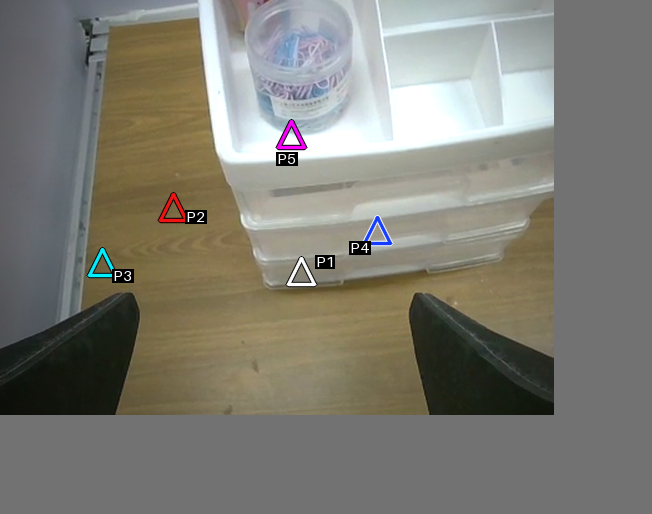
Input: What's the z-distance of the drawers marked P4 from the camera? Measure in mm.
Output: 373
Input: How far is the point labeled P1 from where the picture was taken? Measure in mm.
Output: 438
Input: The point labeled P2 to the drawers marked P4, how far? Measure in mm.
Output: 243
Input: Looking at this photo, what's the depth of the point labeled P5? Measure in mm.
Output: 306
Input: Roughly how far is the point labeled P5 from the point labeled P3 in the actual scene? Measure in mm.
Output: 294
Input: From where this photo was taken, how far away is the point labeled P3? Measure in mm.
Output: 507
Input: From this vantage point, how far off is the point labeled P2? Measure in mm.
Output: 527
